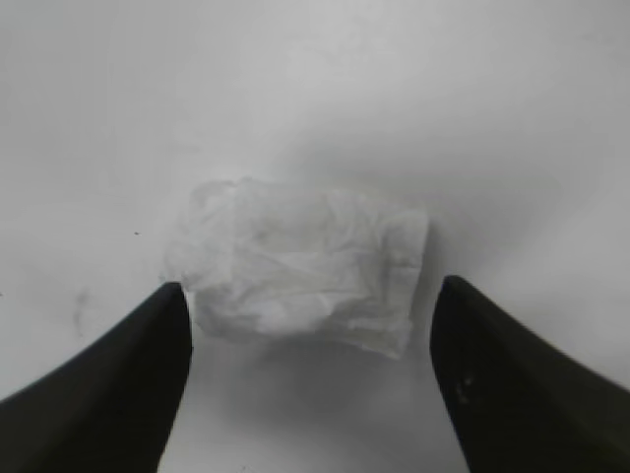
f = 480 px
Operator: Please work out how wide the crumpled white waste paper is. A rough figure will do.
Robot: The real width of the crumpled white waste paper is roughly 4 cm.
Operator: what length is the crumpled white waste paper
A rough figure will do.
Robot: Along its longest axis, the crumpled white waste paper measures 7 cm.
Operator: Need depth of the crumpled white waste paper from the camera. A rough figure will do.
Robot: Relative to the camera, the crumpled white waste paper sits at a depth of 13 cm.
